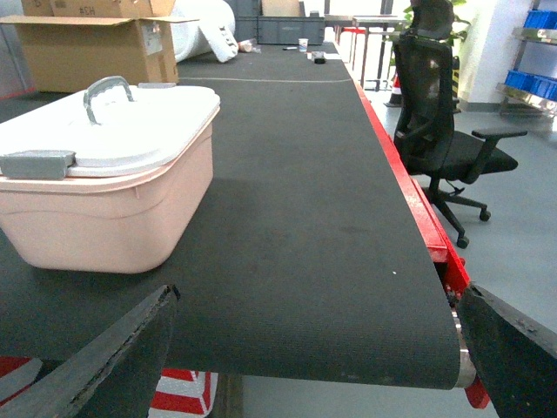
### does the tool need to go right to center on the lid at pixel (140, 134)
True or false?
False.

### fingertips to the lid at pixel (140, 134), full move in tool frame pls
Left 17.6 centimetres / down 4.6 centimetres / forward 30.4 centimetres.

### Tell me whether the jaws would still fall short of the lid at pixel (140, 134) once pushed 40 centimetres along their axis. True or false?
False.

